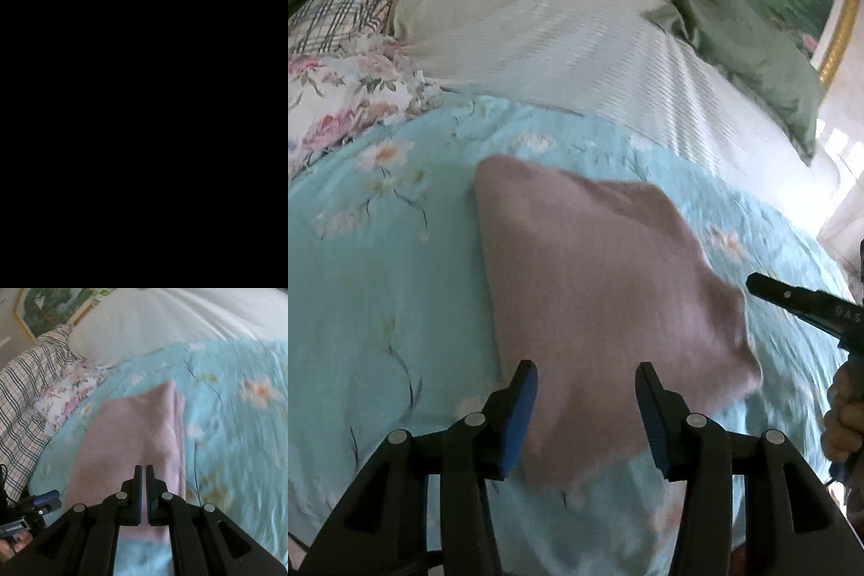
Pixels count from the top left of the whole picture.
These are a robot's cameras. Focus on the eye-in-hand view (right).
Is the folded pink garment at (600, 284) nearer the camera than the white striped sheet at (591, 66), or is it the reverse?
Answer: Pretty sure it's the folded pink garment.
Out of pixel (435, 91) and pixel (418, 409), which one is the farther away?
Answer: pixel (435, 91)
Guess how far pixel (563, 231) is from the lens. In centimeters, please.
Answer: Estimated at 22.0 centimeters.
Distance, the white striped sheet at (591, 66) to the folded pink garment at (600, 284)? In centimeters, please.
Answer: Looks like 51.7 centimeters.
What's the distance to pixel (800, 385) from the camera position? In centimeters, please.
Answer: 23.8 centimeters from the camera.
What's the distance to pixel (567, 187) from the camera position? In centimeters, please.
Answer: Close to 29.0 centimeters.
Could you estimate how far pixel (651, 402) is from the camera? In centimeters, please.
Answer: 9.1 centimeters, roughly.
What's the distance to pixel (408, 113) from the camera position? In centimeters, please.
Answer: 36.5 centimeters or so.
